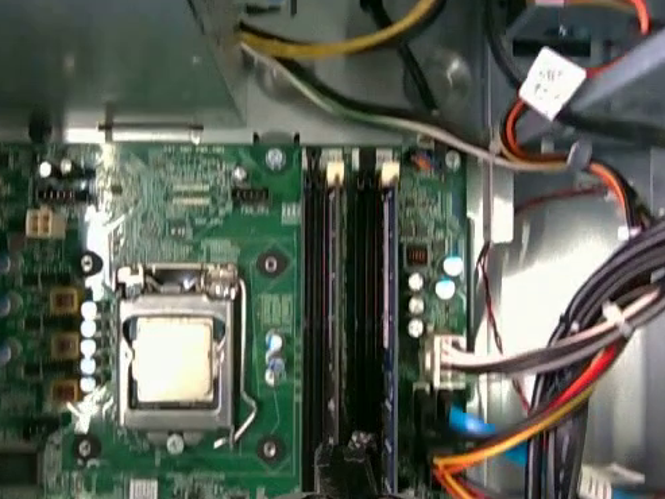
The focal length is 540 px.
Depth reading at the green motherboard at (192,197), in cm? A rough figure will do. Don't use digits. Twenty-two centimetres
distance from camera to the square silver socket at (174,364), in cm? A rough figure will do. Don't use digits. Twenty-one centimetres
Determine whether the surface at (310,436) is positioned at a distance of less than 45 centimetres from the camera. Yes
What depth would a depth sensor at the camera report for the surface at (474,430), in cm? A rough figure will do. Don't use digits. Eighteen centimetres
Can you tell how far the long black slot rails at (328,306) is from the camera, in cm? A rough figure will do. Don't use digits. Twenty-one centimetres
